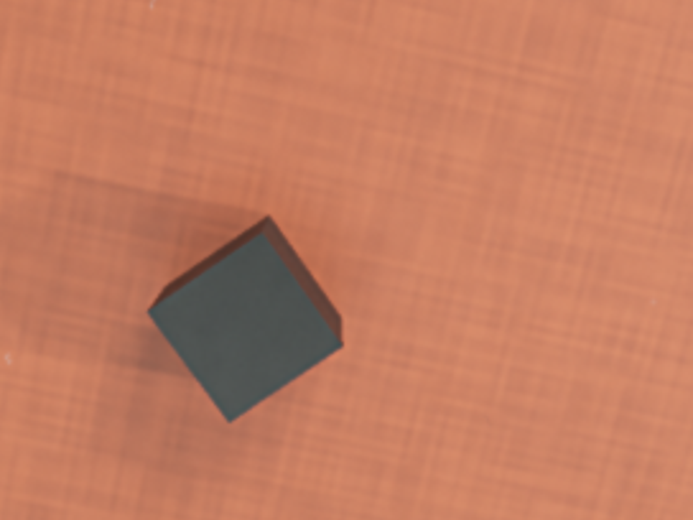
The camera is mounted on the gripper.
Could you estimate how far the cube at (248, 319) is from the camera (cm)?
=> approx. 25 cm
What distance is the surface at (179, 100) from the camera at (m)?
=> approx. 0.27 m
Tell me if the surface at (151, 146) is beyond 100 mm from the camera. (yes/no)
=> yes
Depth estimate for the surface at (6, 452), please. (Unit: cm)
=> approx. 28 cm
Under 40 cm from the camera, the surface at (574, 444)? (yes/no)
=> yes
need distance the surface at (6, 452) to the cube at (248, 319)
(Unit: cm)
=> approx. 8 cm
